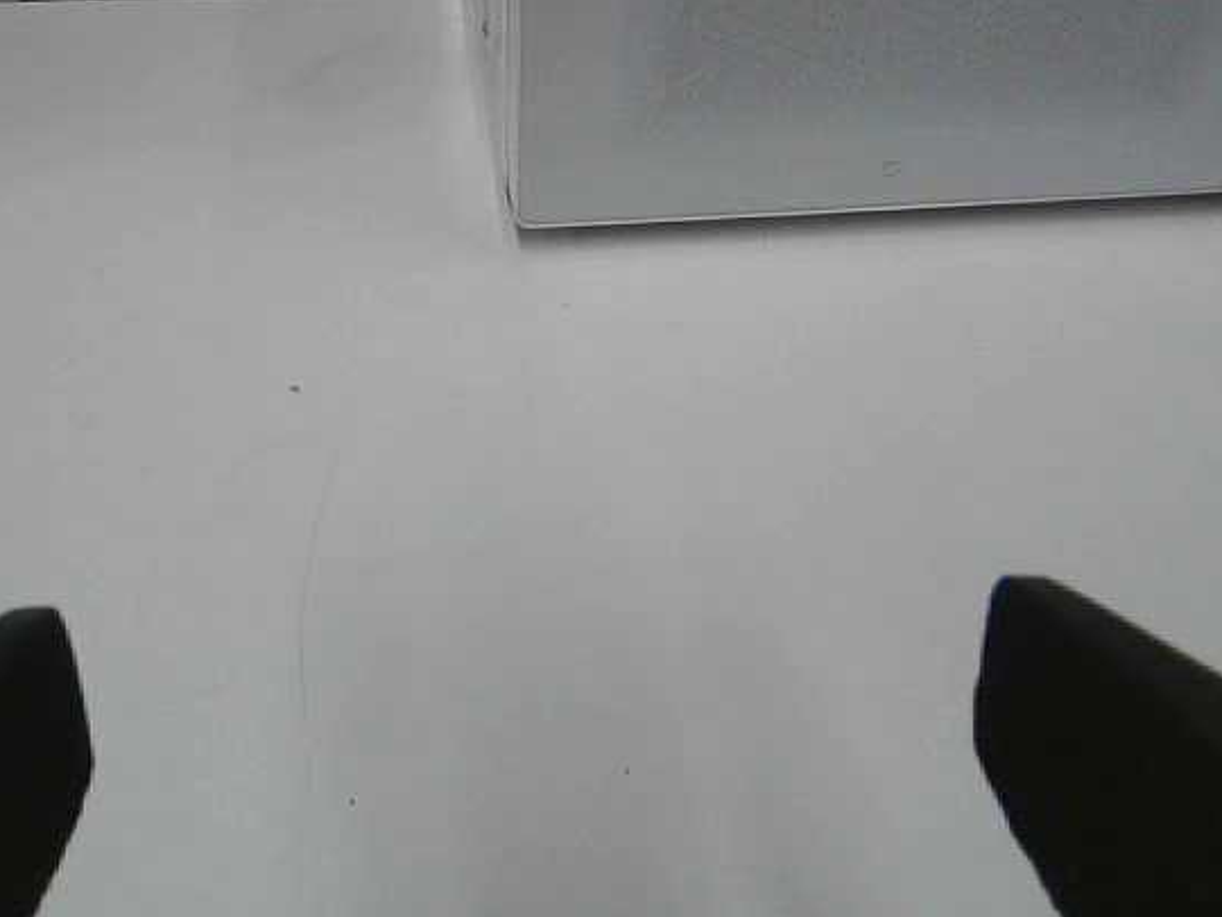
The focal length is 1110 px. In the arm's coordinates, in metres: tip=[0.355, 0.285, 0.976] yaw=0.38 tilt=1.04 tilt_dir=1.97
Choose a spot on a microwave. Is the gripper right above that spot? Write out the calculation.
Microwave: at (876, 69)
Where the gripper would land: below the picture
Error right in the picture ~ 0.148 m
Error up in the picture ~ 0.370 m
Picture right, in the arm's axes = (cos(yaw), sin(yaw)) = (cos(0.38), sin(0.38)) = (0.929, 0.371)
Picture up, in the arm's axes = (-sin(yaw), cos(yaw)) = (-0.371, 0.929)
Move = error right * picture right + error up * picture up = 0.148 * (0.929, 0.371) + 0.370 * (-0.371, 0.929) = (0.000, 0.399) m
Goal = tip + move = (0.355, 0.285) + (0.000, 0.399) = (0.355, 0.684) m
Length of the move = sqrt(0.000**2 + 0.399**2) = 0.399 m
Lined up (within 0.02 m)? 0.399 >= 0.02, so no
